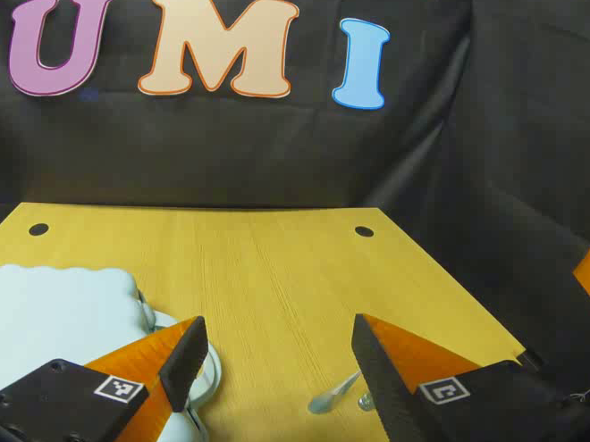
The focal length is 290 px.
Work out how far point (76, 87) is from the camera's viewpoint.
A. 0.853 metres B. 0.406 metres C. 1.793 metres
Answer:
B.
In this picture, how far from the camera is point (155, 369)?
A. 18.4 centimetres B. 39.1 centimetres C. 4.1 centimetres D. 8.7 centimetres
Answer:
D.
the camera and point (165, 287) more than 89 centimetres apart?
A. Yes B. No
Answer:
B.
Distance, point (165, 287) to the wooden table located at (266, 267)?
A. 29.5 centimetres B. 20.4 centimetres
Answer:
B.
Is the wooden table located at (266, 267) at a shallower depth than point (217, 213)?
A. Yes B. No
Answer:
A.
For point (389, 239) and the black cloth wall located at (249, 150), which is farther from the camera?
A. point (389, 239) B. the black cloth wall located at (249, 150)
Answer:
A.
